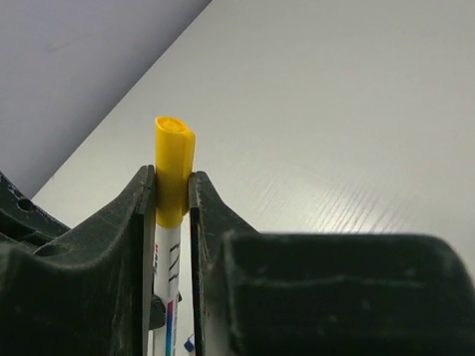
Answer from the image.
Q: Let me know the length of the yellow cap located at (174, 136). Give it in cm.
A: about 4.3 cm
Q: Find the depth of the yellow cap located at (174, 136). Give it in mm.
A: about 140 mm
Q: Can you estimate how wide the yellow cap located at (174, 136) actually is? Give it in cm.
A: about 1.3 cm
